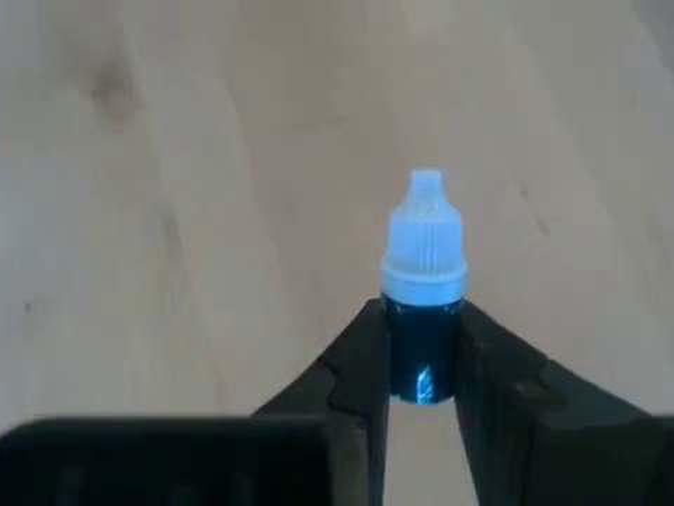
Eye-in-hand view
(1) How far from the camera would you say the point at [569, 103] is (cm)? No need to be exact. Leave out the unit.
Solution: 19
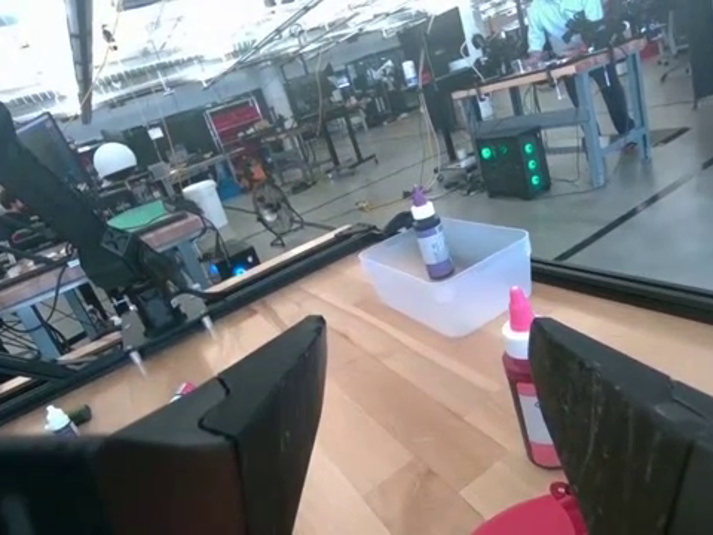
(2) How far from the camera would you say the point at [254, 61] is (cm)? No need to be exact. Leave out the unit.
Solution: 429
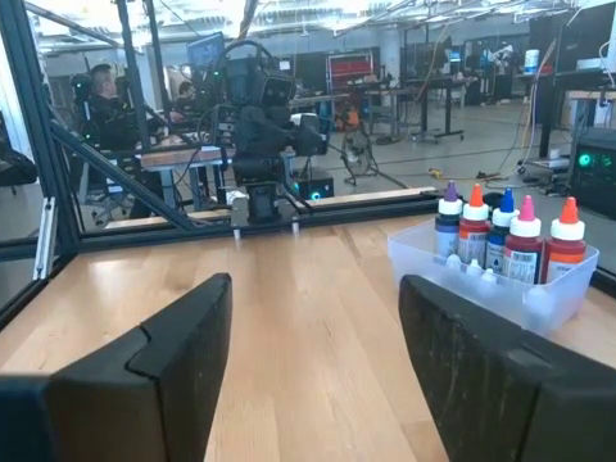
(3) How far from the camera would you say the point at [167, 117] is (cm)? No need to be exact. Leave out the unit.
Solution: 233
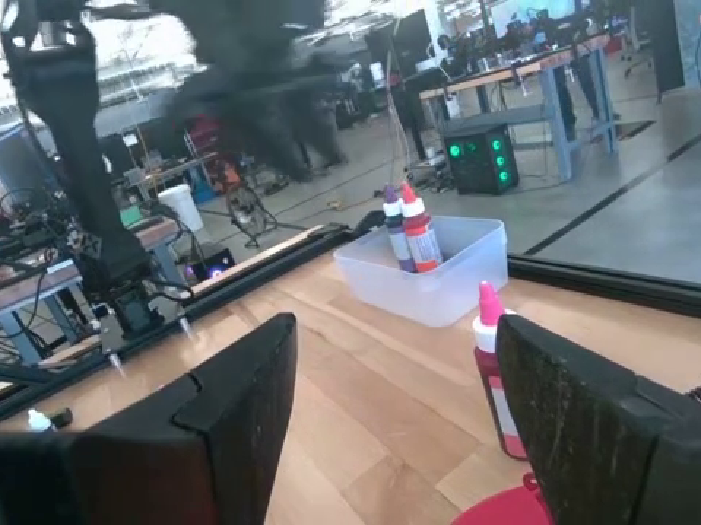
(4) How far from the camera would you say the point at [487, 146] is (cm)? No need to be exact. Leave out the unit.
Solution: 344
